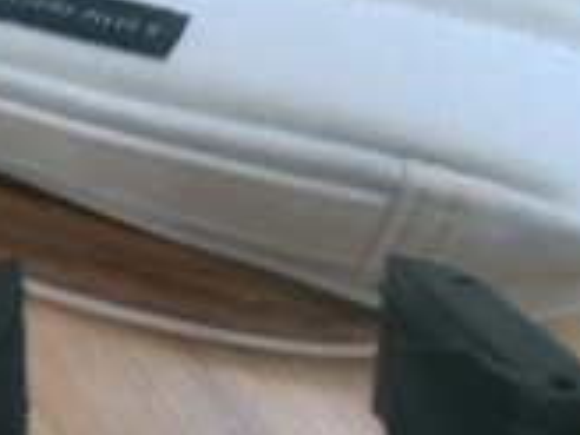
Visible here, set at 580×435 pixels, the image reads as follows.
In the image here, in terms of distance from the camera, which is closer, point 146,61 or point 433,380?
point 433,380

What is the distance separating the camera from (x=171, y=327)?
5.96 inches

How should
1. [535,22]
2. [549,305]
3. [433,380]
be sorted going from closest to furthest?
[433,380]
[549,305]
[535,22]

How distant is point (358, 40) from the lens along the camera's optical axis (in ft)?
0.44

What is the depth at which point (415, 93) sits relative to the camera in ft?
0.42

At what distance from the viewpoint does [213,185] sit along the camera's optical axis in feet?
0.42

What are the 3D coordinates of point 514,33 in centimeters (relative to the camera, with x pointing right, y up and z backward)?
(3.7, 3.1, -14.5)

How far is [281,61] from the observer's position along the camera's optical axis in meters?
0.13

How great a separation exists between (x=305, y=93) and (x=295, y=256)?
29 mm

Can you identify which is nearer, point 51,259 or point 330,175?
point 330,175

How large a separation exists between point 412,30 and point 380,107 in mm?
21

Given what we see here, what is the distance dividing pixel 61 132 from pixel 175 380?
0.176ft

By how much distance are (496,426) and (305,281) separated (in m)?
0.07

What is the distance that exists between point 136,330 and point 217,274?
20 mm

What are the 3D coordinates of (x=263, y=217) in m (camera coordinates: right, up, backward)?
(-0.005, 0.000, -0.131)

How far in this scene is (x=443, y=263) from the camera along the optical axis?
0.11 m

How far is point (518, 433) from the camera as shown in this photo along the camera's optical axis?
77 millimetres

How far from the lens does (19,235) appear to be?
15.2cm

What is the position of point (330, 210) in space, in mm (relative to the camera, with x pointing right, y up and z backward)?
(6, 1, -127)

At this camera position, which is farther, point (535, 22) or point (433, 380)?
point (535, 22)

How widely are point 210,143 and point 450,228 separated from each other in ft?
0.13

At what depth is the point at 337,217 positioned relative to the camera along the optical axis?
0.421 ft

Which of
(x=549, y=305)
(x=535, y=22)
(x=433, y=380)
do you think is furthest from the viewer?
(x=535, y=22)
